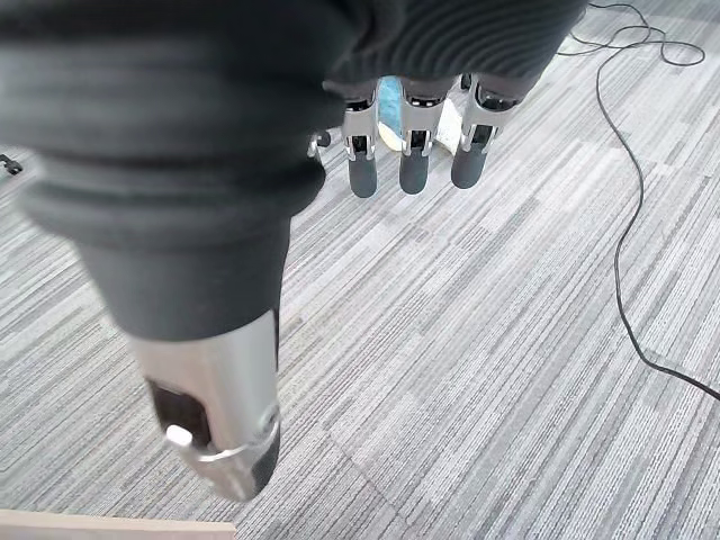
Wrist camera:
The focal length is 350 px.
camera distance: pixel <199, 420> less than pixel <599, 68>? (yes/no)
Yes.
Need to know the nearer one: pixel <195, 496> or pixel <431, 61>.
pixel <431, 61>
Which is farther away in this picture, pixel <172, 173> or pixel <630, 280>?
pixel <630, 280>
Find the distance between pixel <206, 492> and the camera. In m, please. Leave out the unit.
0.564
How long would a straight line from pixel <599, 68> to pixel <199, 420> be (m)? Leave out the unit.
1.469
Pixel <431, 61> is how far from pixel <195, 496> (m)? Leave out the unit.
0.671
